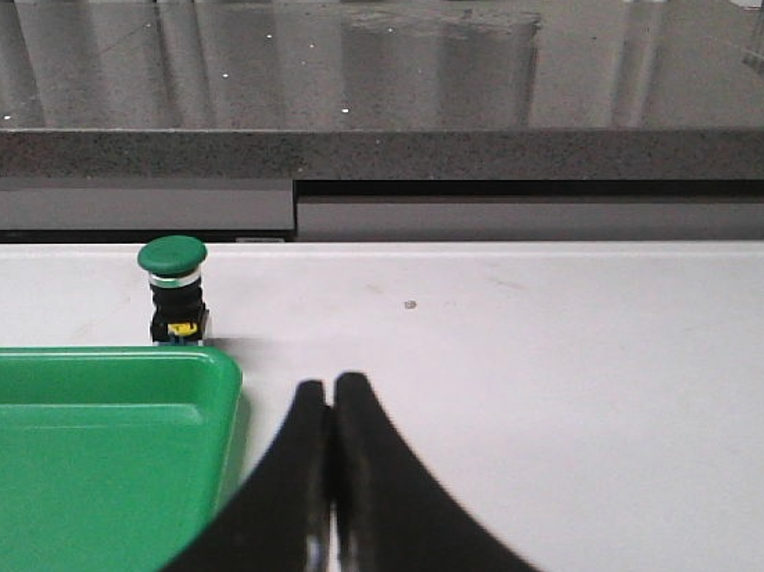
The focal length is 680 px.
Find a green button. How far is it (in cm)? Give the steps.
Position in the image: (168, 256)
Edge pixels: (139, 255), (205, 255)
Size in pixels = 205 - 139 = 66 px
Real size ~ 3.7 cm
Depth = focal length * real size / size in pixels = 680 * 3.7 / 66 = 38.1 cm
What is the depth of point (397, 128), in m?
0.51
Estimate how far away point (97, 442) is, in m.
0.36
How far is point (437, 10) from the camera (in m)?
0.96
